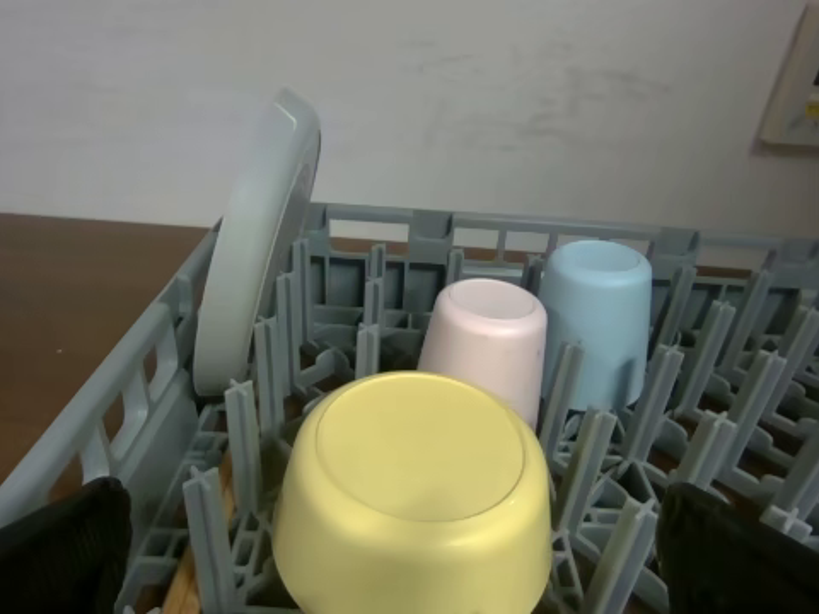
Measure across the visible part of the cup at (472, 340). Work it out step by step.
Actual size ≈ 5.9 cm
Endpoints: (429, 328), (541, 361)
Size in the image = sqrt((541 - 429)^2 + (361 - 328)^2) = 117 px
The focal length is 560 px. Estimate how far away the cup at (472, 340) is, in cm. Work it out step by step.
Depth = focal length * actual size / size in the image = 560 * 5.9 / 117 = 28.2 cm
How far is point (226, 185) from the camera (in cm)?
61.0
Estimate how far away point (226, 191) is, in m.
0.61
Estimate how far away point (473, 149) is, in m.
0.58
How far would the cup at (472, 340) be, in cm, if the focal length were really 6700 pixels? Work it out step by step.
Depth = focal length * actual size / size in the image = 6700 * 5.9 / 117 = 337.9 cm
